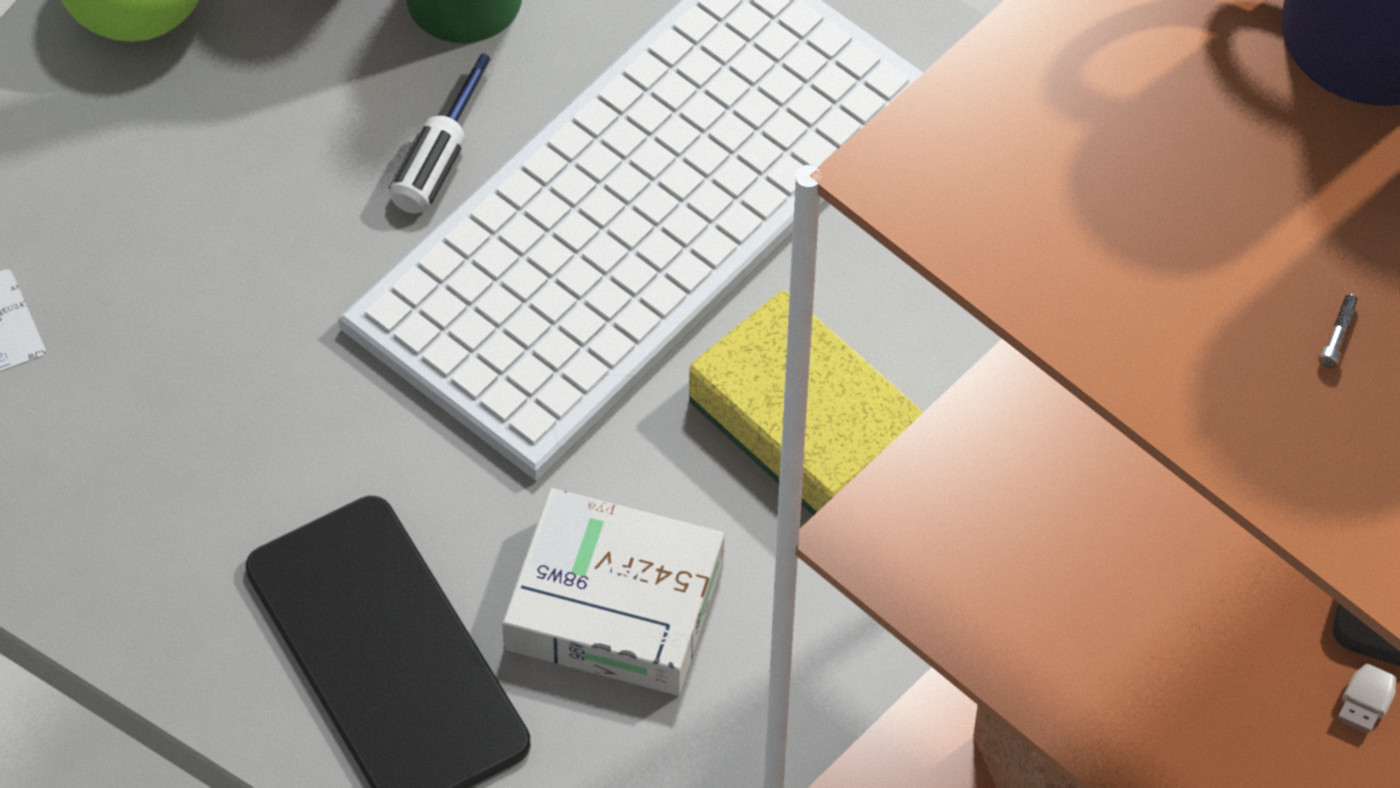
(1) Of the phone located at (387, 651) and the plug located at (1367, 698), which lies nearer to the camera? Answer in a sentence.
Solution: Between the phone located at (387, 651) and the plug located at (1367, 698), the one closer to the camera is the plug.
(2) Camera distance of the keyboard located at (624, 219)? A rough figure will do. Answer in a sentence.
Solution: Looking through the camera, the keyboard located at (624, 219) is about 2.2 m away.
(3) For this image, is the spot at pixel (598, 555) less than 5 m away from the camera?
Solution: yes
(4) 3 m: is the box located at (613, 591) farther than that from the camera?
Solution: no
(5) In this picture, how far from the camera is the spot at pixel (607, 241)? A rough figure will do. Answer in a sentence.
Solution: Relative to the camera, the spot at pixel (607, 241) sits at a depth of 2.2 m.
